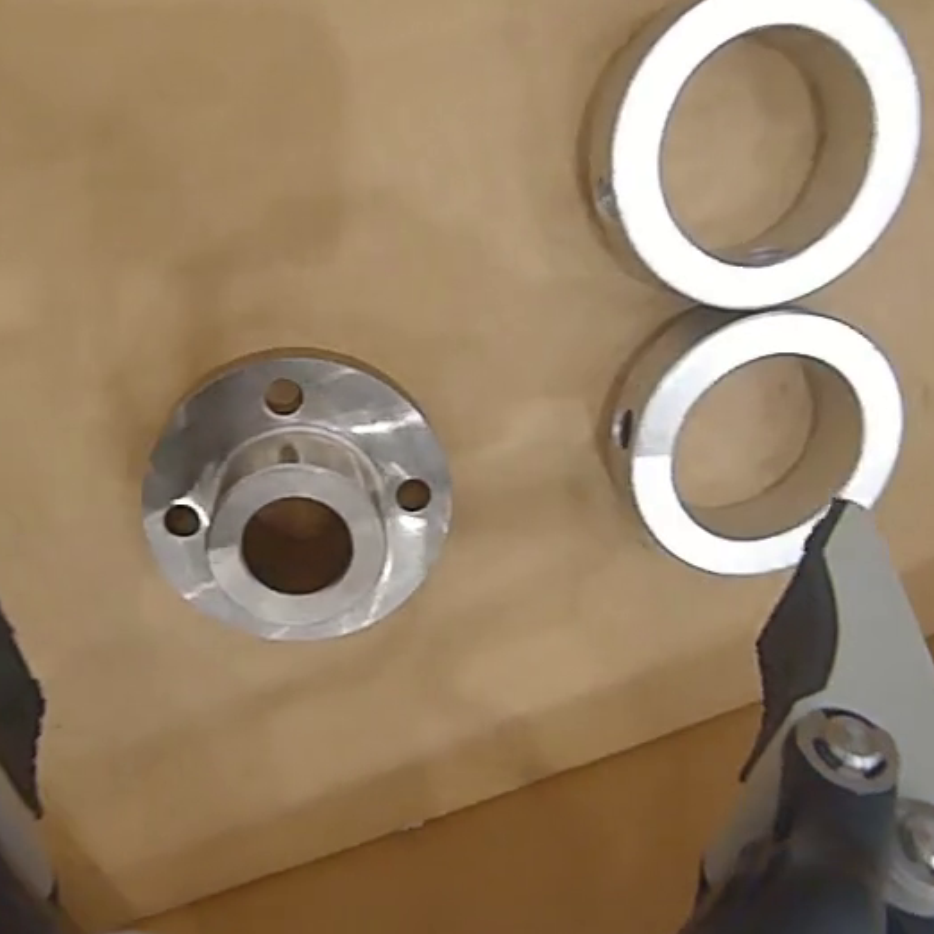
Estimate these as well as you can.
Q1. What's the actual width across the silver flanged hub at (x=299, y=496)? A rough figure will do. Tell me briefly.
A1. The silver flanged hub at (x=299, y=496) measures 5 cm across.

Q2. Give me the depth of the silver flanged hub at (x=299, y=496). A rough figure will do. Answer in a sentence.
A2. Relative to the camera, the silver flanged hub at (x=299, y=496) sits at a depth of 16 cm.

